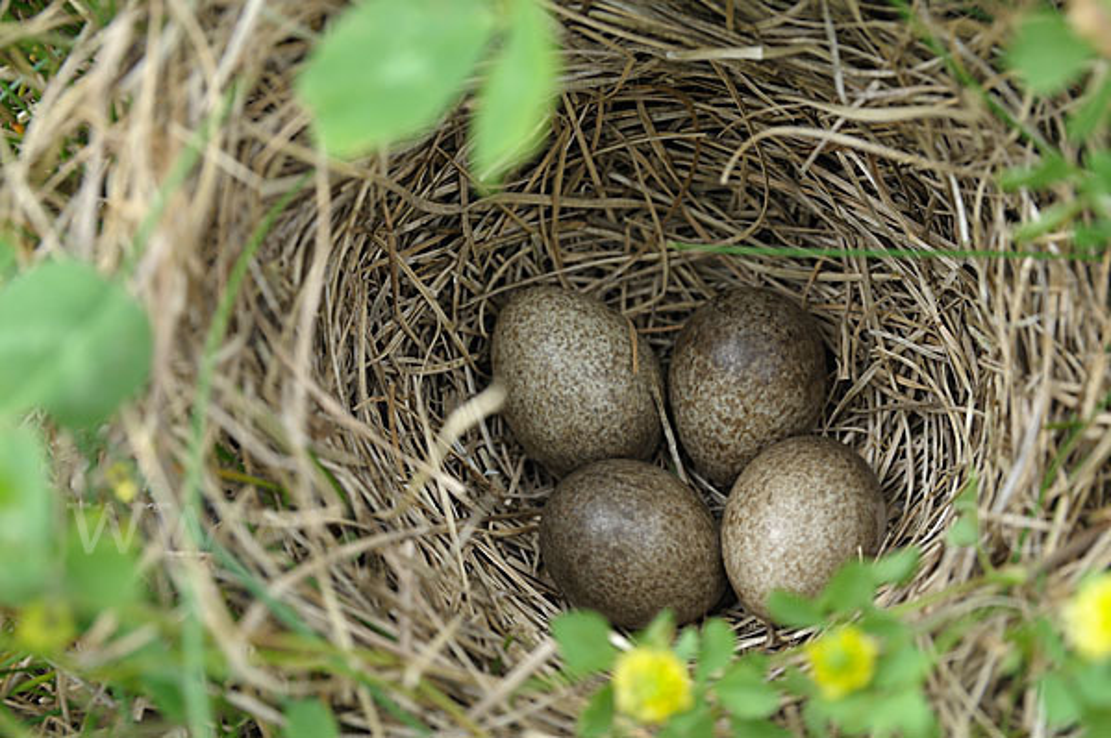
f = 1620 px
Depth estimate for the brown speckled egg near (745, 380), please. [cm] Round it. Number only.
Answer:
18
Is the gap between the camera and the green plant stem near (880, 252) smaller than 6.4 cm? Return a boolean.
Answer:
False
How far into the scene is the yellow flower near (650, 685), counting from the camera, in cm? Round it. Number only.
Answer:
13
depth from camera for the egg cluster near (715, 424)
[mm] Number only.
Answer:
185
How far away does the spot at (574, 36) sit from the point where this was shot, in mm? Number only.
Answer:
170
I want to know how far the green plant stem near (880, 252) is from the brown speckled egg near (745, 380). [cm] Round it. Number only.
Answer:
3
